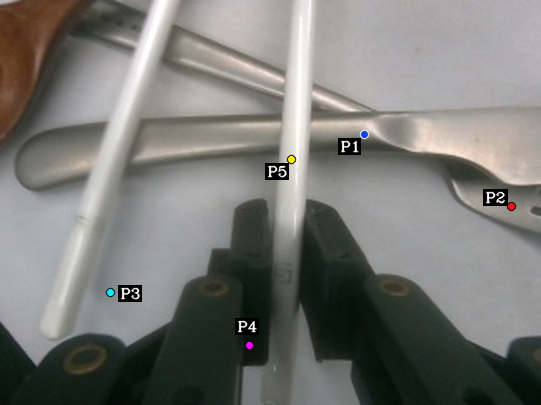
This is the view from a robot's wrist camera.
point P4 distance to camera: 2.8 inches.
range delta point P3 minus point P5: 1.0 inches.
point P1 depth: 4.0 inches.
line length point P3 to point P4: 2.5 inches.
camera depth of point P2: 4.2 inches.
